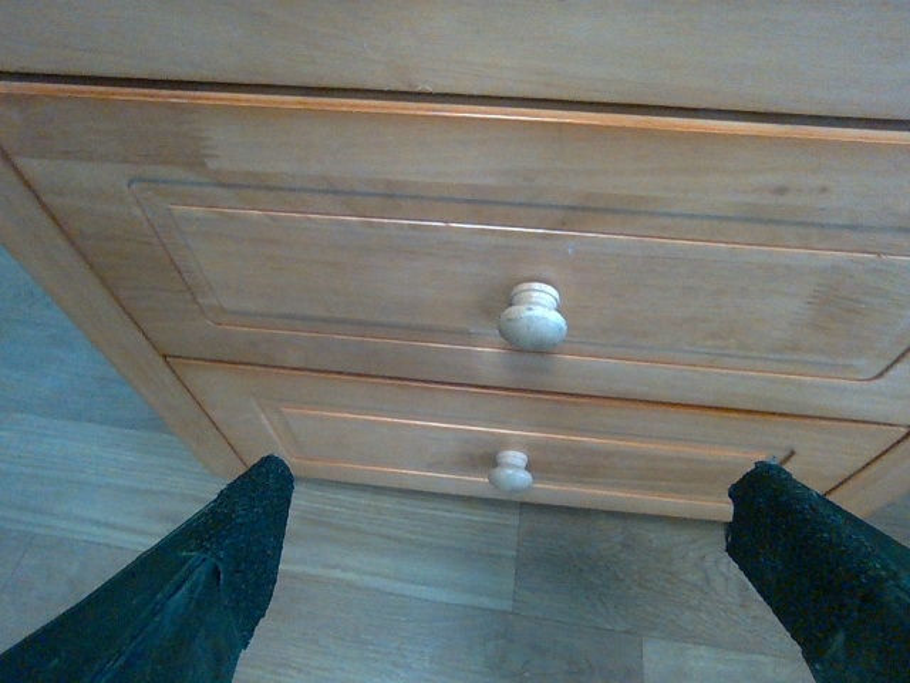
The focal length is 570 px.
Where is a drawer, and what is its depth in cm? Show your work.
Position in the image: (605, 454)
Edge pixels: (213, 417), (848, 477)
Apparent size = √((848 − 213)² + (477 − 417)²) = 638 px
True size ≈ 36.9 cm
Depth = focal length × true size ÷ apparent size = 570 × 36.9 ÷ 638 = 33.0 cm
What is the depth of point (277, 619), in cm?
46.0
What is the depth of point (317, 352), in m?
0.269
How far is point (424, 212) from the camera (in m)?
0.190
